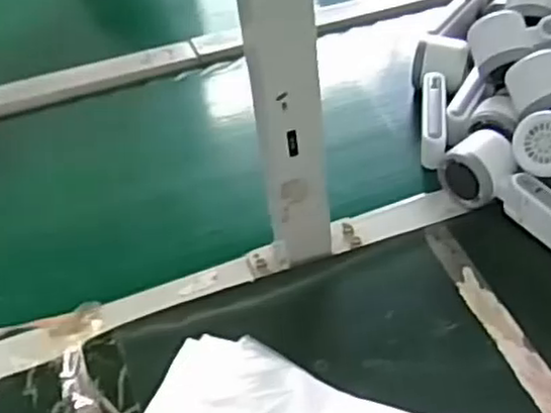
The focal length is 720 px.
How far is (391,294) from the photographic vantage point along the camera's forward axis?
59.5 centimetres

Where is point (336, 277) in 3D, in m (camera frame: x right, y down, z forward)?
(0.051, 0.059, 0.600)

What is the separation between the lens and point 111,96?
807mm

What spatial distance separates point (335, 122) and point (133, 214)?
240 millimetres

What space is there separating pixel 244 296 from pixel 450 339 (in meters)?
0.170

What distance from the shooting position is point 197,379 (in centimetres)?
48.4

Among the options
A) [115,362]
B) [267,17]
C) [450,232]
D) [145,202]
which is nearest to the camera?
[267,17]

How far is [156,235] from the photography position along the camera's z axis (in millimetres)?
715

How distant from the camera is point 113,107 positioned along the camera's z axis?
793 millimetres

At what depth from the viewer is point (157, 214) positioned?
2.368ft

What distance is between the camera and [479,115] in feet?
2.285

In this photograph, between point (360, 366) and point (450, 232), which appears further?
point (450, 232)

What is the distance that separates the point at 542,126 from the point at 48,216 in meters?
0.477

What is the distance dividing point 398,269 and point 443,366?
0.101m

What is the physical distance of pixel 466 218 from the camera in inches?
25.56

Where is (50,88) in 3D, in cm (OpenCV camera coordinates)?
(-23.1, -12.1, 82.1)

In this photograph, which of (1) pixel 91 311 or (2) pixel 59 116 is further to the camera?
(2) pixel 59 116

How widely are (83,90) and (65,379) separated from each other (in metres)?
0.357

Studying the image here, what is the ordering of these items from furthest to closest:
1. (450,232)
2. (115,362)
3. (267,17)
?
(450,232) → (115,362) → (267,17)

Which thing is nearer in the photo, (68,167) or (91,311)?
(91,311)

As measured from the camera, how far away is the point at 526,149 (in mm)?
618

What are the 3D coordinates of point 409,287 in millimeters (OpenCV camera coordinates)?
(113, 68, 598)

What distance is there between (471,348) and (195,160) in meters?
0.330
